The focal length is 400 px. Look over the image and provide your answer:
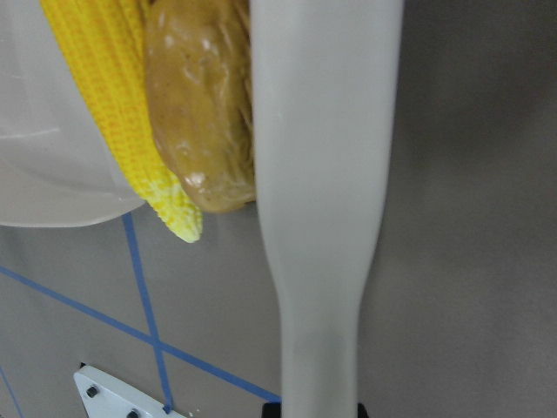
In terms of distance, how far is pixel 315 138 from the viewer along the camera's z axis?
0.314 ft

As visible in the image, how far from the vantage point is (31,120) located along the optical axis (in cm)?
29.1

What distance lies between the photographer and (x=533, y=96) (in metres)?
0.14

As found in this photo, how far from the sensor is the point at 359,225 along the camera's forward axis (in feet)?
0.34

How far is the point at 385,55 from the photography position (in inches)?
3.71

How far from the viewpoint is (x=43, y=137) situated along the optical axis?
0.953 ft

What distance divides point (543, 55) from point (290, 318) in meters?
0.12

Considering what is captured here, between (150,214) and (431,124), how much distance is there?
0.631ft

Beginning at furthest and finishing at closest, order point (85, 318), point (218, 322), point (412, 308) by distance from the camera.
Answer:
1. point (85, 318)
2. point (218, 322)
3. point (412, 308)

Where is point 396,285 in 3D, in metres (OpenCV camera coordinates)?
(0.057, 0.038, 0.196)

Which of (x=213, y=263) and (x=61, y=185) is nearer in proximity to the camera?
(x=213, y=263)

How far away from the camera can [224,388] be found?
314 mm

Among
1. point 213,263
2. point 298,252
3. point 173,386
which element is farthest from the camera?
point 173,386

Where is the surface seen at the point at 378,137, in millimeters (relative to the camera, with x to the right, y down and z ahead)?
(24, -17, 99)

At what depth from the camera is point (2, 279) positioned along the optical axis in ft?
1.54

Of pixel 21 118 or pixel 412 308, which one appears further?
pixel 21 118

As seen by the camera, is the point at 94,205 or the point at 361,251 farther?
the point at 94,205

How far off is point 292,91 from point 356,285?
54 millimetres

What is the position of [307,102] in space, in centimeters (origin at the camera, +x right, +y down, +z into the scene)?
(0.6, -2.4, 9.3)

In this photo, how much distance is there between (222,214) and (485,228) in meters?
0.14

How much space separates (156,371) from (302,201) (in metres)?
0.32

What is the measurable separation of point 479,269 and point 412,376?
3.05 inches

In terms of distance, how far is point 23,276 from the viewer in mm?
432
